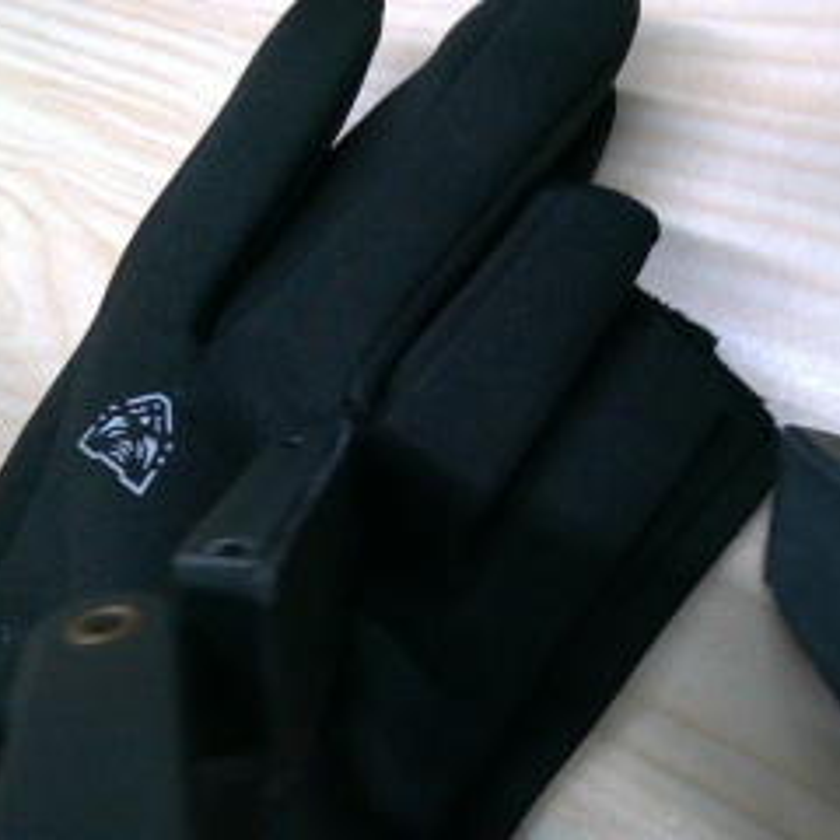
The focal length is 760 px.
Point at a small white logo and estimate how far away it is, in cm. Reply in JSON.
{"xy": [127, 439], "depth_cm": 9.9}
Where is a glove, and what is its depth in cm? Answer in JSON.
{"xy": [379, 278], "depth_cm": 9.8}
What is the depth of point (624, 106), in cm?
13.6
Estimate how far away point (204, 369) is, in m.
0.101
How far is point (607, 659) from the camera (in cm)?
10.8
